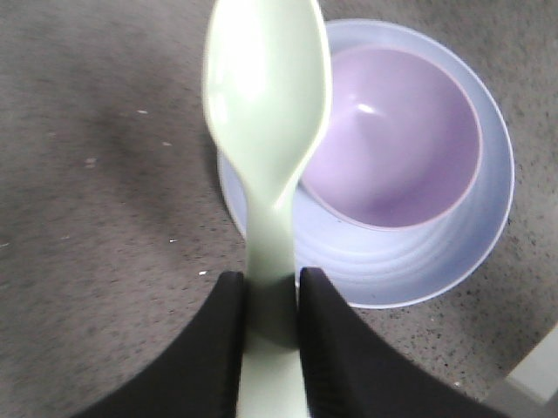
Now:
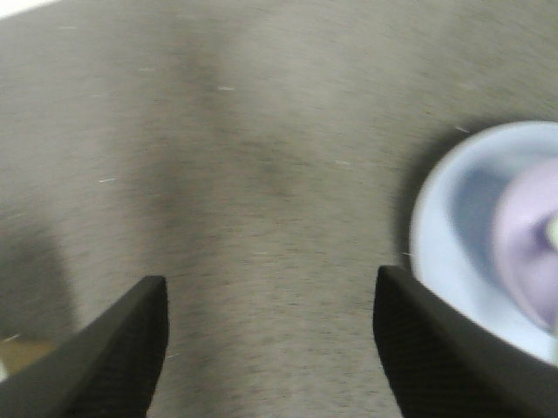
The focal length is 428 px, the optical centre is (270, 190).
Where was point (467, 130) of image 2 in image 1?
hidden
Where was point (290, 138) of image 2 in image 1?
[71, 97]
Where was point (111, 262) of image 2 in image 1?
out of view
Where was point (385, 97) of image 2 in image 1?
[166, 26]
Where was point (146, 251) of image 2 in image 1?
out of view
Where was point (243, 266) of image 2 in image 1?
[53, 252]
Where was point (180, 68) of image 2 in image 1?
out of view
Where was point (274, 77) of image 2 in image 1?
[34, 33]
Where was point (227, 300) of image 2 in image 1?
[43, 294]
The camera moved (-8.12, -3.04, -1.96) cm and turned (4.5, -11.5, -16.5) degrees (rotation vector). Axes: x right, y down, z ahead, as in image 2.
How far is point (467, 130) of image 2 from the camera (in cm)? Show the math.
Same point in image 1: hidden, so can't triangulate
Estimated depth ≈ 38.1 cm
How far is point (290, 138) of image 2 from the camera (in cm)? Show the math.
Same point in image 1: (71, 97)
Lens distortion: small
Corrected for the turn = (71, 97) rotated by (-4.5, 11.5, 16.5) degrees = (196, 99)
Parallax in x = 196 - 290 = -94 px
Pixels from centre = 196 - 270 = -74 px
Depth = (focal length × move right - pixels from centre × move ahead) / parallax = (428 × (-8.12) - (-74) × (-1.96)) / (-94) = (-3475.36 - 145.04) / (-94) = -3620.4 / (-94) = 38.5 cm
